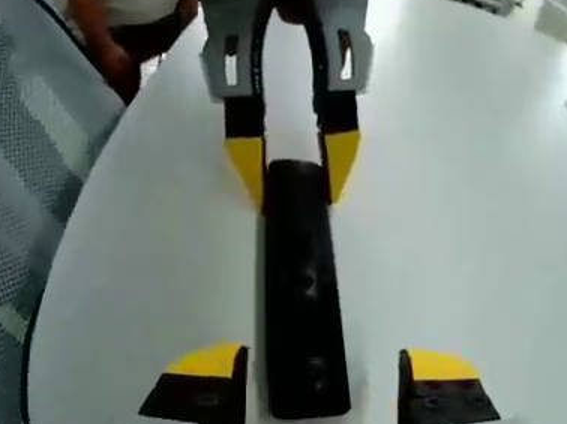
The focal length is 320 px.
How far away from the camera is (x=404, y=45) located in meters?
0.371

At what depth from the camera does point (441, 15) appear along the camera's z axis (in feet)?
1.608

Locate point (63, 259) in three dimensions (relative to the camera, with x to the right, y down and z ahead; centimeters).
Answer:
(-15.2, 3.4, 17.9)

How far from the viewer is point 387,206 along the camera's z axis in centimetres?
20.9

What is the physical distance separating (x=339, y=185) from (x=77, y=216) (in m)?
0.191

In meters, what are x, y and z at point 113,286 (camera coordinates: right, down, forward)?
(-0.105, 0.046, 0.171)

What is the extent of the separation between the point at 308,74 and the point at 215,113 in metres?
0.110

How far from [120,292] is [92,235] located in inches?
2.01

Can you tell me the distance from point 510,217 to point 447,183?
0.198 feet

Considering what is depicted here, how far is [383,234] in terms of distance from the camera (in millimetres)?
196

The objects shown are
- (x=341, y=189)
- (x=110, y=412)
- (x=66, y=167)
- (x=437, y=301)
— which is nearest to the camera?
(x=110, y=412)

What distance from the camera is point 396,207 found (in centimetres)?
20.9

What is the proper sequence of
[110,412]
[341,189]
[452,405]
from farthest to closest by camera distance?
[341,189] > [110,412] > [452,405]

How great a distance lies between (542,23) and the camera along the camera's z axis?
2.058 meters

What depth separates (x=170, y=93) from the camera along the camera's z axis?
28.5 centimetres

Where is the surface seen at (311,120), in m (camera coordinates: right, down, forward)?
(0.023, -0.077, 0.260)

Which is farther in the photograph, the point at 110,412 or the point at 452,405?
the point at 110,412

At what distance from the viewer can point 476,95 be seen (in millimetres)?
303

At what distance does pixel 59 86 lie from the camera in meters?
0.205

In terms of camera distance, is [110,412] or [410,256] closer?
[110,412]

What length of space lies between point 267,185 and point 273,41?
9.72 inches

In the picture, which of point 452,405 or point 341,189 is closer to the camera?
point 452,405

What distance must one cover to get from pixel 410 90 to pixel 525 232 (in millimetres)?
188
